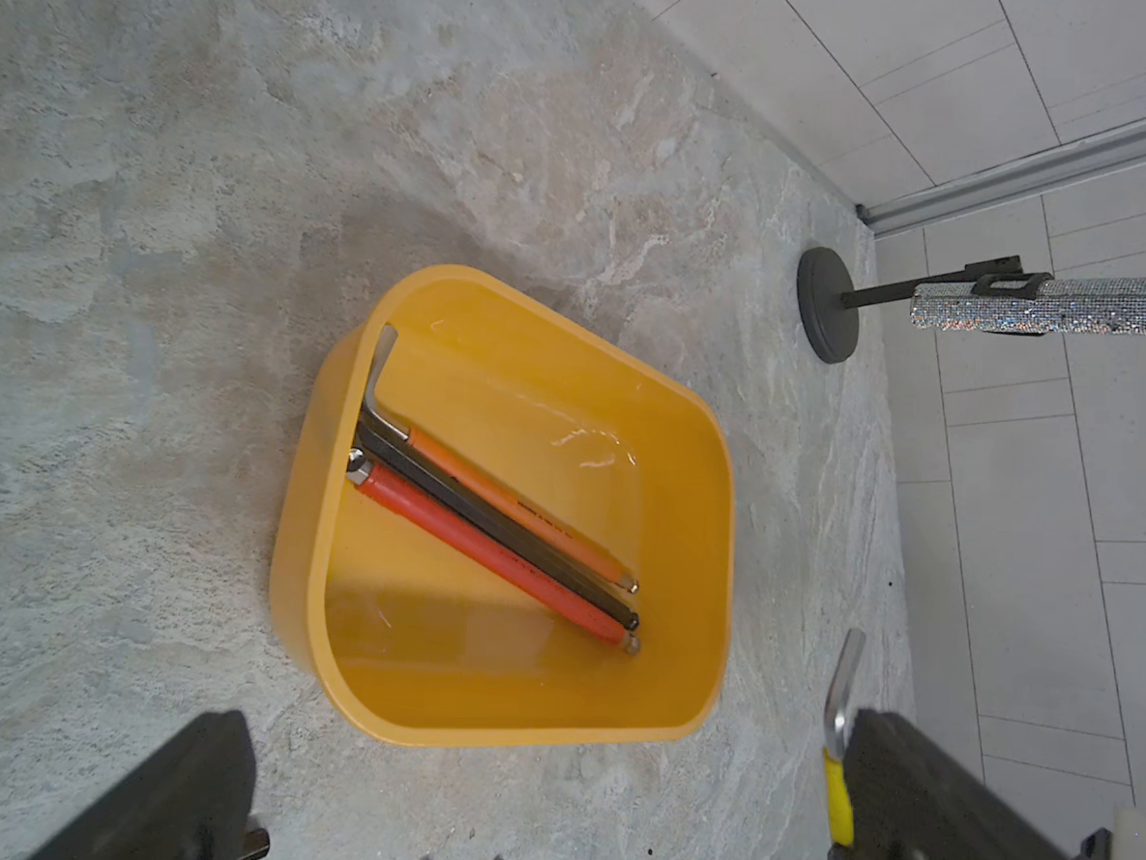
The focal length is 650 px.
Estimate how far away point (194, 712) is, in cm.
22.4
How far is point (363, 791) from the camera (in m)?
0.262
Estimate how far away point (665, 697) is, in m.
0.328
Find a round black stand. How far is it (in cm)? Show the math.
Position in the image: (827, 319)
Edges: (817, 248), (836, 362)
Span in the image = √((836 - 817)² + (362 - 248)²) = 116 px
Real span ≈ 10.8 cm
Distance from the camera = focal length × real span / span in the image = 650 × 10.8 / 116 = 60.5 cm
